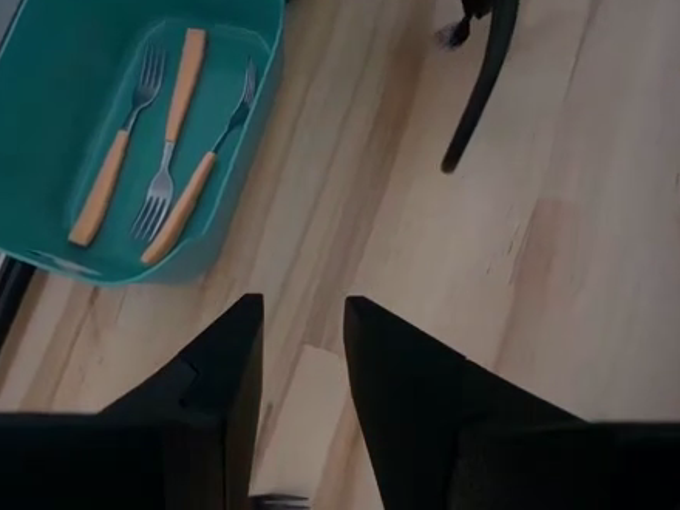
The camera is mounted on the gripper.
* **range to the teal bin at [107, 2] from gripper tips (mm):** 417
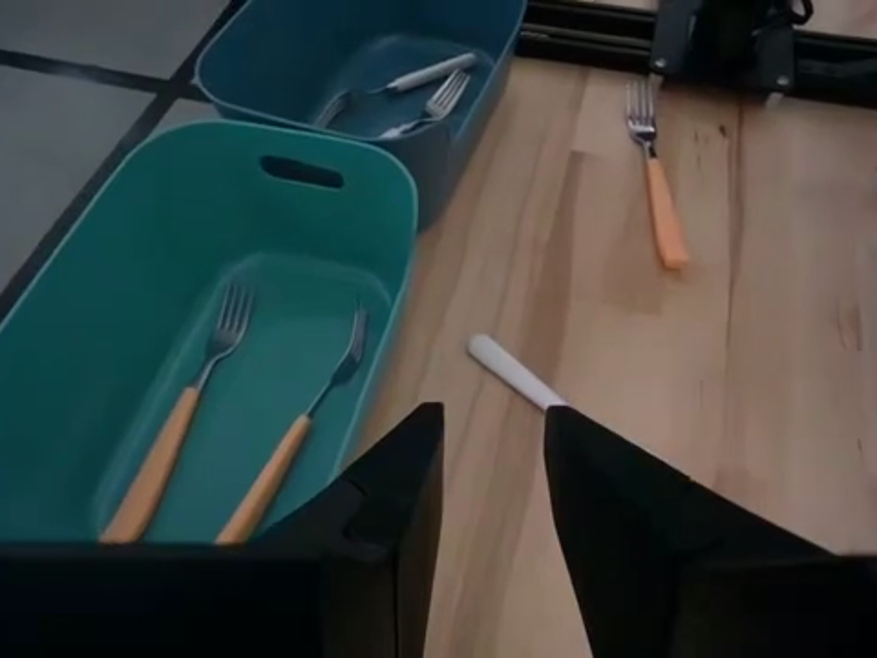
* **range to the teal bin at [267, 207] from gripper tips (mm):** 360
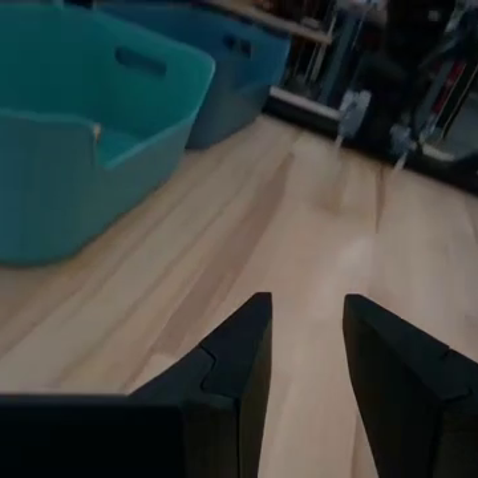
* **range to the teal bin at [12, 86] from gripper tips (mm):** 430
